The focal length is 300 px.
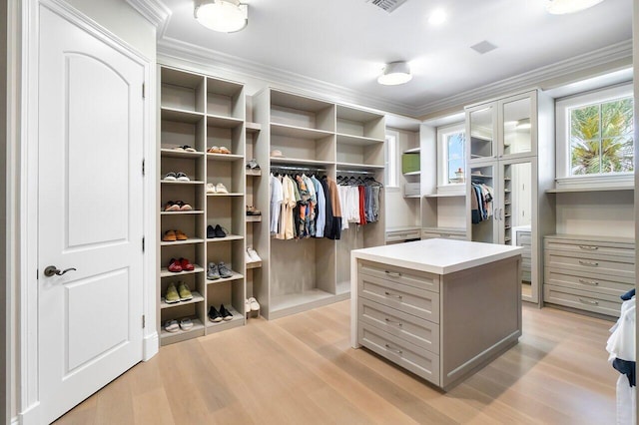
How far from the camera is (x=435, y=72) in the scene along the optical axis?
3787mm

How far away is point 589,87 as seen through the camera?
3410mm

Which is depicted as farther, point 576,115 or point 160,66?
point 576,115

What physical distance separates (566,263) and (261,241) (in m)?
3.39

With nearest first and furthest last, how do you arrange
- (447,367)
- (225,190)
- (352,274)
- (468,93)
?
(447,367) < (352,274) < (225,190) < (468,93)

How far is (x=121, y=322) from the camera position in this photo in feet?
7.14

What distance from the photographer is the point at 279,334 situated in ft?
9.30

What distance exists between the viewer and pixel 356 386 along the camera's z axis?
1.99 metres

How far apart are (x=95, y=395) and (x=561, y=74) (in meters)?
5.48

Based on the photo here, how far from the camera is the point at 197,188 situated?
2.99 metres

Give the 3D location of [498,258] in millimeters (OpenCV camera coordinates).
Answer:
(1343, 348, 2254)

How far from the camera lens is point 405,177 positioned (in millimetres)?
5051

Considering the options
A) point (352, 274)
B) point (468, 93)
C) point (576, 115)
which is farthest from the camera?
point (468, 93)

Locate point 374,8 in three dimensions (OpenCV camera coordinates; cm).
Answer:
(46, -171, 252)

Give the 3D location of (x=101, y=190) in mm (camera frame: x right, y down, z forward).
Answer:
(-1470, -151, 2027)

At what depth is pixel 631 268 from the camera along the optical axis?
2.89m

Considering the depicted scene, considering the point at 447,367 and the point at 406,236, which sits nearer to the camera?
the point at 447,367

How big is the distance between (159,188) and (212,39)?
5.32 ft

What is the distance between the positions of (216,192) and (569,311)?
158 inches

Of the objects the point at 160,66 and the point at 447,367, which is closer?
the point at 447,367

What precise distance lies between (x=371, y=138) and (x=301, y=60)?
4.62ft

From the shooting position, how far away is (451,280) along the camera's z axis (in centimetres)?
192

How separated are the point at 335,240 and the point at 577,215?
9.60ft
